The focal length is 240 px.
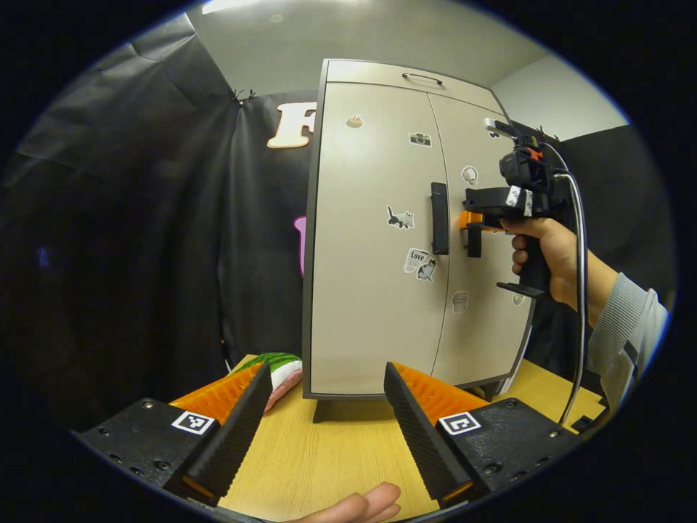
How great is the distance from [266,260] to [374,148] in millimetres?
595

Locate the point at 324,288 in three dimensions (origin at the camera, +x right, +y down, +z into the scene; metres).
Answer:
(-0.041, 0.053, 0.393)

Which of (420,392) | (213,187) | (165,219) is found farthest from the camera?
(213,187)

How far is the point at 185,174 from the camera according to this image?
52.3cm

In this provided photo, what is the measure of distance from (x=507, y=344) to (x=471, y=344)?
12.1 centimetres

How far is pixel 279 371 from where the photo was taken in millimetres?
559

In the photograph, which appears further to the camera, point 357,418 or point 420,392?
point 357,418

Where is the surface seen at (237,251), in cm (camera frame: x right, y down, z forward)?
(-41.3, -4.3, 79.2)

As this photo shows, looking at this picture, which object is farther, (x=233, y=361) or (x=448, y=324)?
(x=233, y=361)

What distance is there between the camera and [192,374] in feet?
1.861

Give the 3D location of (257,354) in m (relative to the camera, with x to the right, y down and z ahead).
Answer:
(-0.372, 0.442, 0.840)

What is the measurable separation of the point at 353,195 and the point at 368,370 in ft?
1.229

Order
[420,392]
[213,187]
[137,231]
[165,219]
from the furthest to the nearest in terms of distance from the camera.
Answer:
[213,187] > [165,219] > [137,231] > [420,392]

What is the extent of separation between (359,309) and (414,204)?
23.4 centimetres

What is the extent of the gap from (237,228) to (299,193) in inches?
10.78

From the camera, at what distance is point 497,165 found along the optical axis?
410 millimetres

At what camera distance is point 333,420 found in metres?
0.469

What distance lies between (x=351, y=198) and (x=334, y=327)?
0.849 feet

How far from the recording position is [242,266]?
0.799 m

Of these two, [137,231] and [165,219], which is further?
[165,219]

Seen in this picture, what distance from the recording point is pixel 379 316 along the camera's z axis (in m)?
0.403

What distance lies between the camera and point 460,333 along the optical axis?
0.418 m

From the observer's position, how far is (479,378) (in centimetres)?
43.1
